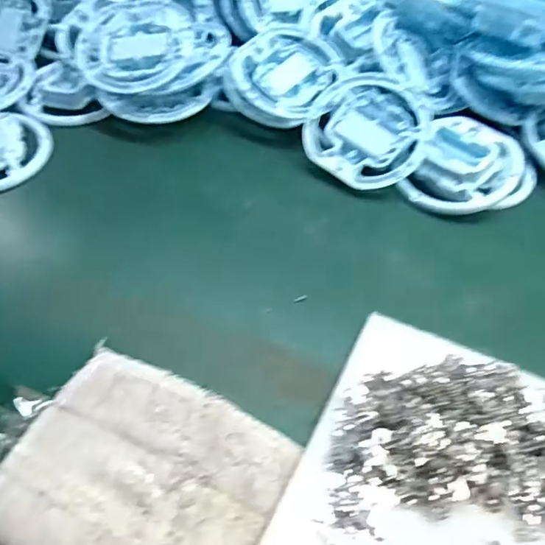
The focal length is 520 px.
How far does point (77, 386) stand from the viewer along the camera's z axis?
31.2 cm

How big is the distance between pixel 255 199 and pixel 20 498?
0.870 feet

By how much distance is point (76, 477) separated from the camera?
0.909ft

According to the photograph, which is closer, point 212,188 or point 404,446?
point 404,446

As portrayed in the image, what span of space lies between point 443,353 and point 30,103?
0.432 m

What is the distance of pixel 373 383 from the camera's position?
1.034 feet

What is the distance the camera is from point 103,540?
0.262 metres

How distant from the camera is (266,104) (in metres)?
0.461

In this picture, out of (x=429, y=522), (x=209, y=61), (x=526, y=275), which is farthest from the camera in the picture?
(x=209, y=61)

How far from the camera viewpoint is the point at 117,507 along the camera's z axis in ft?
0.890

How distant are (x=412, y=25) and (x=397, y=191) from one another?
0.184m

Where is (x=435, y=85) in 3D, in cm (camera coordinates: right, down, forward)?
(15.9, -18.2, 50.3)

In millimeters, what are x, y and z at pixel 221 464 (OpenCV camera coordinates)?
(-28, 106, 286)

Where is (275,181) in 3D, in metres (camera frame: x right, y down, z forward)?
(0.002, -0.077, 0.438)

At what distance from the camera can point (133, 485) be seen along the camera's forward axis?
0.277m

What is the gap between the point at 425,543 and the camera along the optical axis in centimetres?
26.5

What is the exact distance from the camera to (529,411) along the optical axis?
1.003ft

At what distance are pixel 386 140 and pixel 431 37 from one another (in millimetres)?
147

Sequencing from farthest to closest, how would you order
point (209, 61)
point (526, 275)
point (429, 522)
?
1. point (209, 61)
2. point (526, 275)
3. point (429, 522)

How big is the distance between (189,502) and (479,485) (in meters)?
0.156

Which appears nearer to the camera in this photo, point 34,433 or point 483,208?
point 34,433

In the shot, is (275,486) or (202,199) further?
(202,199)

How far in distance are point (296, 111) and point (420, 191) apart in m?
0.131
